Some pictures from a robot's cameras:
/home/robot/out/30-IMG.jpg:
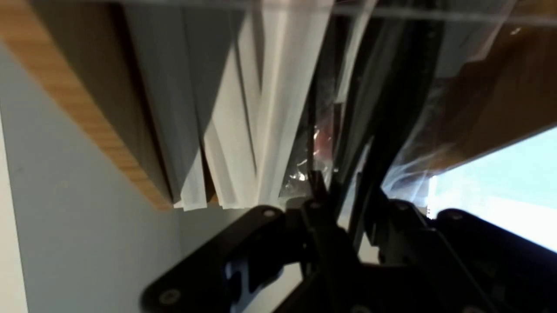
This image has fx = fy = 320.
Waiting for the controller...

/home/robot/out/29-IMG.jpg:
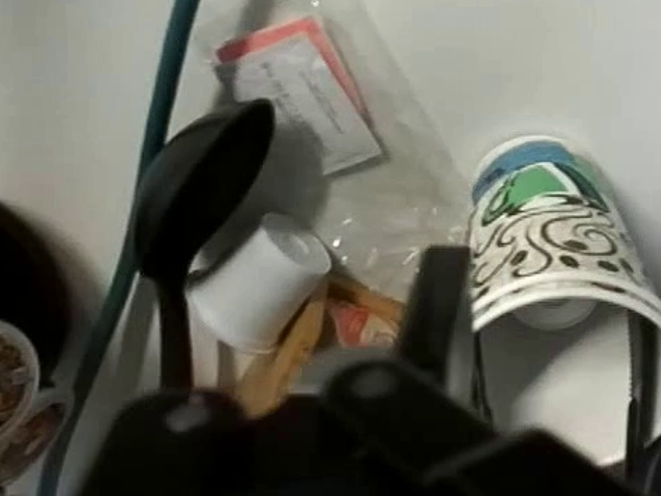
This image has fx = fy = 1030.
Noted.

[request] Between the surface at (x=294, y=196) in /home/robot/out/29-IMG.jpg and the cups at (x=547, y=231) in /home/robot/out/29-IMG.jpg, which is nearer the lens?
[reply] The cups at (x=547, y=231) in /home/robot/out/29-IMG.jpg.
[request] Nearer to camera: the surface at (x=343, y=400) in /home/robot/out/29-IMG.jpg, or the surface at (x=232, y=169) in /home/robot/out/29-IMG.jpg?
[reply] The surface at (x=343, y=400) in /home/robot/out/29-IMG.jpg is closest.
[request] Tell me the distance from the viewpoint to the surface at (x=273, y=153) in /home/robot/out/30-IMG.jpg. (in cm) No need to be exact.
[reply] The camera is 17 centimeters from the surface at (x=273, y=153) in /home/robot/out/30-IMG.jpg.
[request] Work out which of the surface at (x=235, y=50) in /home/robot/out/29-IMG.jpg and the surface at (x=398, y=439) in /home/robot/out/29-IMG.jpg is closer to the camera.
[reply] The nearer one is the surface at (x=398, y=439) in /home/robot/out/29-IMG.jpg.
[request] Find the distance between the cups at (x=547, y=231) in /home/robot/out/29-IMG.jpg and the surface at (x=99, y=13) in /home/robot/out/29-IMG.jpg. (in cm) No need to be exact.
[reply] Roughly 20 centimeters.
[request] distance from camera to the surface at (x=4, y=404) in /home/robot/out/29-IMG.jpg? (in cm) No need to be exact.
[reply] Roughly 43 centimeters.
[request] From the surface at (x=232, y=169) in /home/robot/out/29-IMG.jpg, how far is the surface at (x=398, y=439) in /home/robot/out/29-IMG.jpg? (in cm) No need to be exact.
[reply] Looks like 33 centimeters.
